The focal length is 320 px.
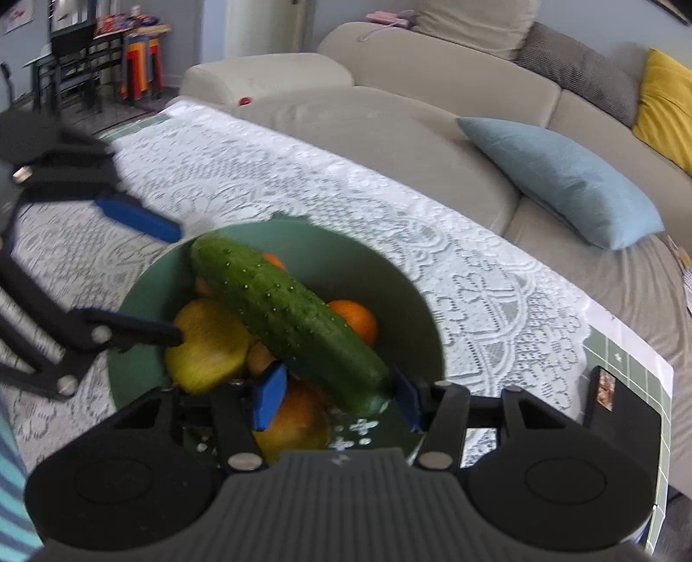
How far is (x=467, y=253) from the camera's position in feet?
1.258

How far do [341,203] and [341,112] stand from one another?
0.407 meters

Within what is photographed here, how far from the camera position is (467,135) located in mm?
633

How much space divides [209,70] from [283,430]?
1.028 metres

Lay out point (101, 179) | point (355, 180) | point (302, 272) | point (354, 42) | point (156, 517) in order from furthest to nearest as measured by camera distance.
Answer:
point (354, 42) → point (355, 180) → point (302, 272) → point (101, 179) → point (156, 517)

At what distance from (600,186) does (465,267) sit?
352mm

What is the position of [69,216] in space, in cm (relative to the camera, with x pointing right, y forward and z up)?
(-39.1, 33.4, 10.8)

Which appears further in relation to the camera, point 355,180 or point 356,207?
point 355,180

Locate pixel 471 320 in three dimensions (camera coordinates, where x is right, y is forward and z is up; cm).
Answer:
(13.1, 30.8, -3.0)

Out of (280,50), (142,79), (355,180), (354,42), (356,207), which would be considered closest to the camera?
(356,207)

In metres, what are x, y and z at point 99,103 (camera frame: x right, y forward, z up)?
(-2.208, 1.950, 1.720)

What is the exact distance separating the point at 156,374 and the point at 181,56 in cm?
274.8

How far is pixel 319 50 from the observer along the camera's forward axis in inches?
43.70

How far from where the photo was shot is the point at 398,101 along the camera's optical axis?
0.848m

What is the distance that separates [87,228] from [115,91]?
354.7 cm

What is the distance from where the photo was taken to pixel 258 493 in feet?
0.145

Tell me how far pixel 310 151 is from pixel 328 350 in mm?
479

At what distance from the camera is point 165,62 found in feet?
6.282

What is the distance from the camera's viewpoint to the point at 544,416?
67 mm

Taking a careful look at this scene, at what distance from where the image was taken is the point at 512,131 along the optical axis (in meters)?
0.548

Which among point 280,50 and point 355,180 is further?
point 280,50

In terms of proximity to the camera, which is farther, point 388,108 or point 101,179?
point 388,108

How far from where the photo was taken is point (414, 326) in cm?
20.3
